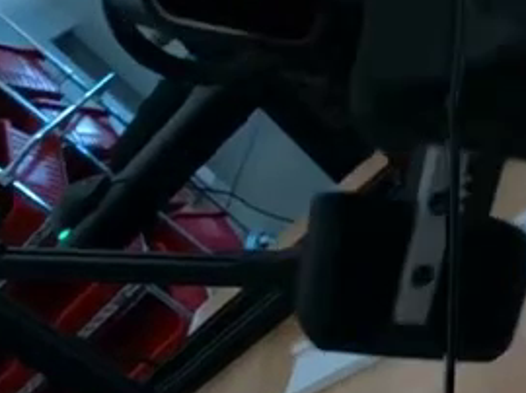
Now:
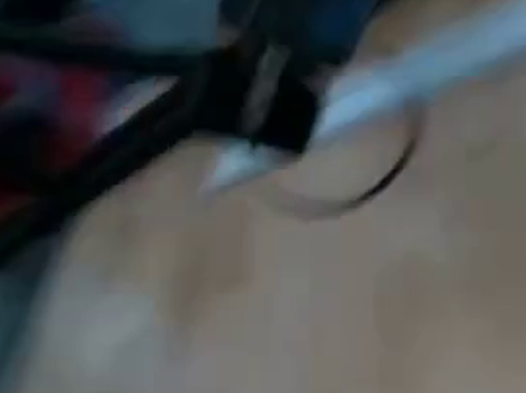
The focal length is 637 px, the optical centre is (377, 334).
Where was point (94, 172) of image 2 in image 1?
[172, 382]
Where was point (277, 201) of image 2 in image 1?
out of view
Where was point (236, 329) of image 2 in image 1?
out of view
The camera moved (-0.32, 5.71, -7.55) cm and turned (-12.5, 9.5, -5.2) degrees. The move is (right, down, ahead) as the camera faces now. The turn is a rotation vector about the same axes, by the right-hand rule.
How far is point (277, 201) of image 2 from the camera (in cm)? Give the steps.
Same point in image 1: out of view, so can't triangulate
Depth by eye ~ 43.3 cm
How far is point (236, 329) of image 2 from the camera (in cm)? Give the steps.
Same point in image 1: out of view, so can't triangulate
Depth by eye ~ 38.3 cm
